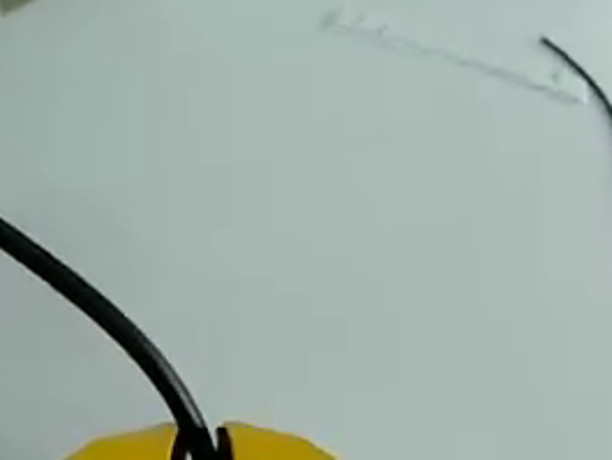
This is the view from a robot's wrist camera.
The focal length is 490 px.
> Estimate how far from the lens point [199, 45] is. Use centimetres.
47.4
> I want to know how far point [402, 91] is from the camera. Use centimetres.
42.1
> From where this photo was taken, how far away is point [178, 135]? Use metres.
0.365
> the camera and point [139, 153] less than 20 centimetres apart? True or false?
False
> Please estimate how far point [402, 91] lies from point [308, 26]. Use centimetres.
15.9
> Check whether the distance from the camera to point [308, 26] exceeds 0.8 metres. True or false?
False
